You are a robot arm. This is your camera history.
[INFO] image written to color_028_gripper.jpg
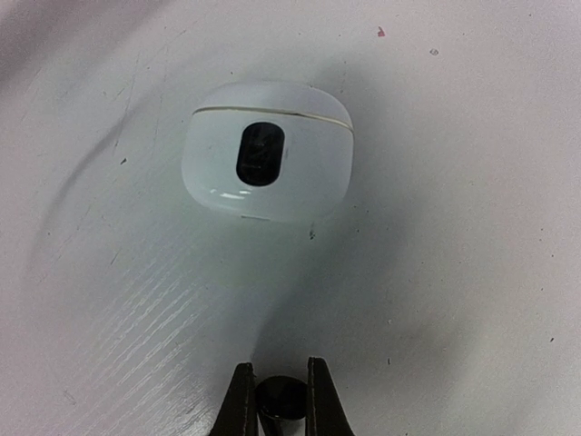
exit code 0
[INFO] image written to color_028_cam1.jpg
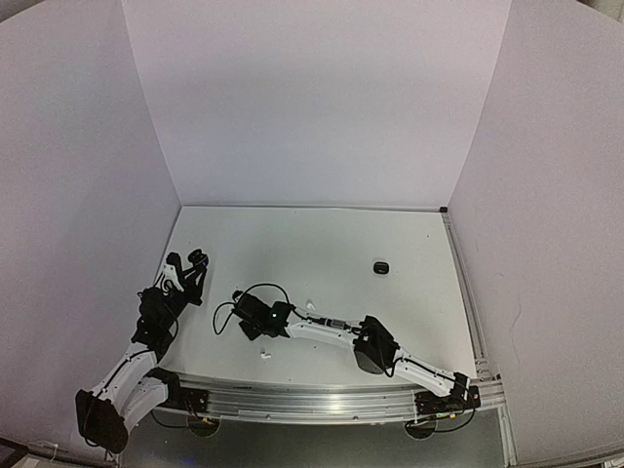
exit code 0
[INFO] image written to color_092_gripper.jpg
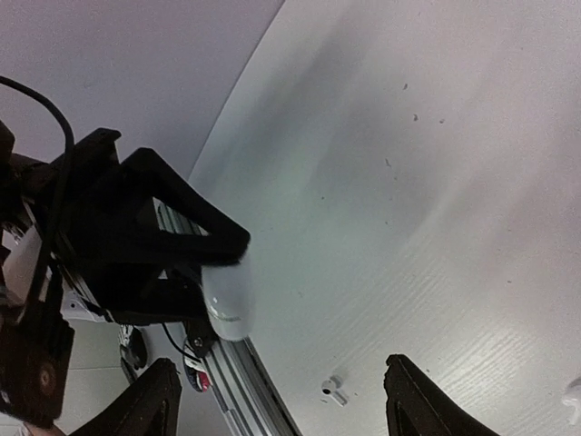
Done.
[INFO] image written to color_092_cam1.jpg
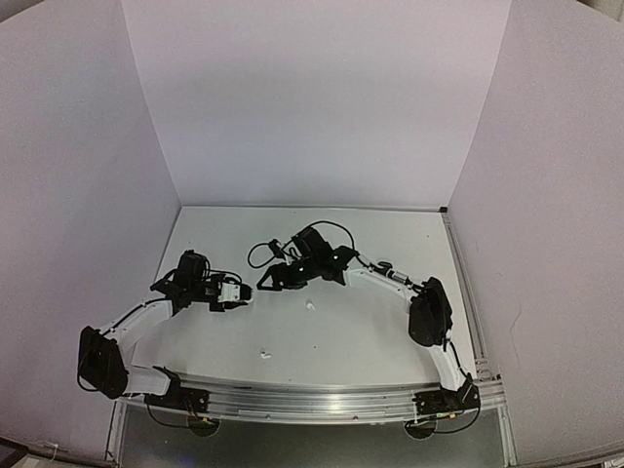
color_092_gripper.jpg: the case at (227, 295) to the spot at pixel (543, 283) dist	20.5 cm
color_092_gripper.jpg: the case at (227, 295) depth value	12.6 cm
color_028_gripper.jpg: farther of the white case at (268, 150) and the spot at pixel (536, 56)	the spot at pixel (536, 56)
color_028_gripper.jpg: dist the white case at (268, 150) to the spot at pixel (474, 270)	8.7 cm
